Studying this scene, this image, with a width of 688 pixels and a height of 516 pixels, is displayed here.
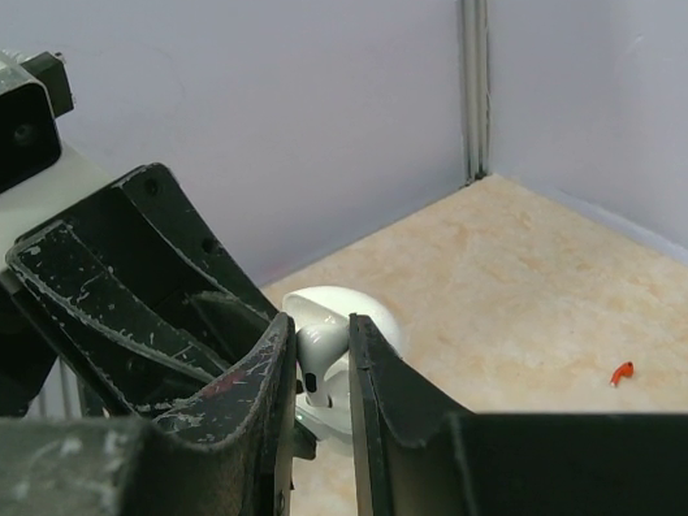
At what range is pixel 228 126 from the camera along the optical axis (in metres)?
0.687

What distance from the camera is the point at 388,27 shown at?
734mm

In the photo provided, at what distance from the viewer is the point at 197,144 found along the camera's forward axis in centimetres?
67.7

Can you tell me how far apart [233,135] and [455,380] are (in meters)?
0.429

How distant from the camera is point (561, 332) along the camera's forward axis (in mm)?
594

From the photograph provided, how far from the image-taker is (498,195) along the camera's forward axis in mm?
834

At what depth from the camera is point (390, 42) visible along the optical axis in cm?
74.6

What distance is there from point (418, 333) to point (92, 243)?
487 millimetres

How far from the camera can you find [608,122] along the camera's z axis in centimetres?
67.6

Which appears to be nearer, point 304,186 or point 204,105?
point 204,105

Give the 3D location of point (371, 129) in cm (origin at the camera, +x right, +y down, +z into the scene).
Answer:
(4.3, -20.2, 80.1)

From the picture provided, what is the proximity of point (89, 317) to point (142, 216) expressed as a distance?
0.043 metres

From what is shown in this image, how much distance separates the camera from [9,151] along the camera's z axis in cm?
17.9

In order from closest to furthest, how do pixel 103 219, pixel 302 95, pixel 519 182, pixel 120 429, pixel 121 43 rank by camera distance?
1. pixel 120 429
2. pixel 103 219
3. pixel 121 43
4. pixel 302 95
5. pixel 519 182

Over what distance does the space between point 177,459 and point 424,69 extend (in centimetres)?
83.3

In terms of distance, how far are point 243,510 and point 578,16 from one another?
2.452 feet

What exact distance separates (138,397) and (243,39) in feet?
1.848

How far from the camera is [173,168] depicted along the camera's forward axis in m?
0.677

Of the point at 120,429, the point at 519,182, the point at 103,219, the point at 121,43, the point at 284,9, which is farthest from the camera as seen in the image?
the point at 519,182

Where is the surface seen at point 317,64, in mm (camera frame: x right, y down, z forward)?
(-36, -270, 708)

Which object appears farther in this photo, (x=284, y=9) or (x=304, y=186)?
(x=304, y=186)

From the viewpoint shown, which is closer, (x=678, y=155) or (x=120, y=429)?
(x=120, y=429)

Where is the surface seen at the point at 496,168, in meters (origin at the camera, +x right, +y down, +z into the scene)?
(0.274, -0.161, 0.915)
